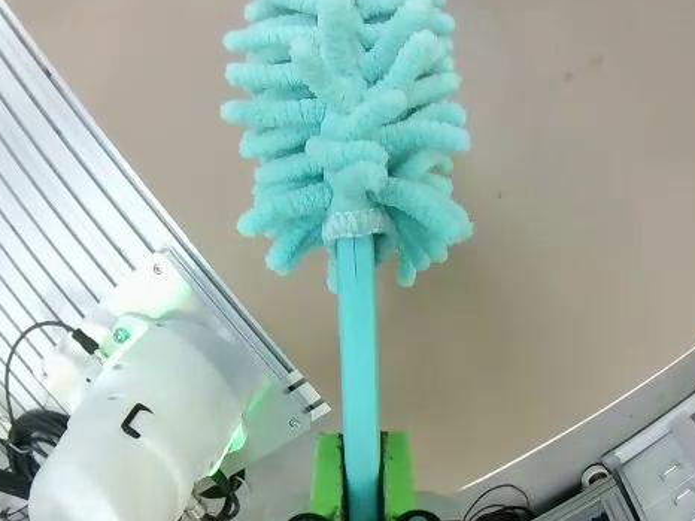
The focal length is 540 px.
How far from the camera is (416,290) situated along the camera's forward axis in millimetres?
355

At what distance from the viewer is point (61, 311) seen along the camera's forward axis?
1.737 feet

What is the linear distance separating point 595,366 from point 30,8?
0.488 meters

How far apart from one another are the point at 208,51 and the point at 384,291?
19.5 cm

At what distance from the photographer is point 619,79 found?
0.303m

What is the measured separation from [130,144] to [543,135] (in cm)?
26.8

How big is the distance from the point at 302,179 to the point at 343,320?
0.036 m

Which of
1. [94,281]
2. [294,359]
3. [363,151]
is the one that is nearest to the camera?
[363,151]

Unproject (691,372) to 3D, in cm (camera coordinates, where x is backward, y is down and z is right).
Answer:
(-126.1, 29.0, 96.1)

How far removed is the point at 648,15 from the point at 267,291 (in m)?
0.318

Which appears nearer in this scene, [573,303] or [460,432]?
[573,303]

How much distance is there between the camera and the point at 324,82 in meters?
0.123

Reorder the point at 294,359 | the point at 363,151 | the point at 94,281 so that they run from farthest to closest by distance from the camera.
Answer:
the point at 94,281, the point at 294,359, the point at 363,151

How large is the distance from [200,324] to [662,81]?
0.446 metres

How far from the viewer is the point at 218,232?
13.75 inches

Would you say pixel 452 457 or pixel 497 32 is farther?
pixel 452 457

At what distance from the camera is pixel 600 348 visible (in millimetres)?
358

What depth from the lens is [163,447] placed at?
36.7 centimetres

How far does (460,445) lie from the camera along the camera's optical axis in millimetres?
391

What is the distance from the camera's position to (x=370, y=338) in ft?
0.417

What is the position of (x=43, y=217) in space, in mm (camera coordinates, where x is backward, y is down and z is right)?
(-501, -51, -317)

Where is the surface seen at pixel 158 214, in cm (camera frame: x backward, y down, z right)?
(-49.4, -4.6, -18.1)

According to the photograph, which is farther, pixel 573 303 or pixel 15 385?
pixel 15 385
